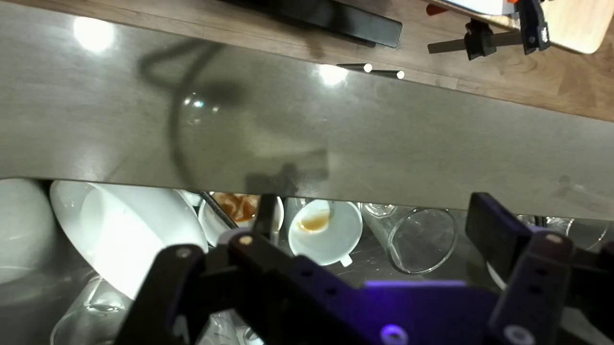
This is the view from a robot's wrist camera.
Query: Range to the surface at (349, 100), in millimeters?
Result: 266 millimeters
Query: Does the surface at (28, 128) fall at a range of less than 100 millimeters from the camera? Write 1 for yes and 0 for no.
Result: 0
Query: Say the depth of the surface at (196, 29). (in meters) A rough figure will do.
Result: 1.01 meters
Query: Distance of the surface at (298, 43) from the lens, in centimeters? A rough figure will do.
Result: 109 centimeters
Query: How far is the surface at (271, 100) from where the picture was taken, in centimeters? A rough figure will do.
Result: 25 centimeters
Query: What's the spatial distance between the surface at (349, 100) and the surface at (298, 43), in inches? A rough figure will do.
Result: 35 inches
